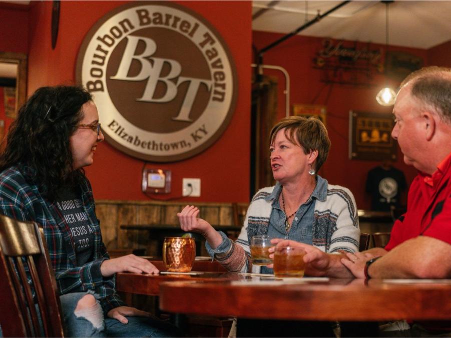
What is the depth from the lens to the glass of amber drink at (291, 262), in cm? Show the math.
Opposite edges: (272, 262), (304, 262)
Actual span across the line of sight ≈ 7.9 cm
Apparent span = 304 − 272 = 32 px
Focal length ≈ 620 px
Depth = focal length × actual span ÷ apparent span = 620 × 7.9 ÷ 32 = 153.1 cm
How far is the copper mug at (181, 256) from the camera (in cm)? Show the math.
Opposite edges: (179, 236), (179, 272)
Actual span across the line of sight ≈ 10.6 cm
Apparent span = 272 − 236 = 36 px
Depth = focal length × actual span ÷ apparent span = 620 × 10.6 ÷ 36 = 182.6 cm
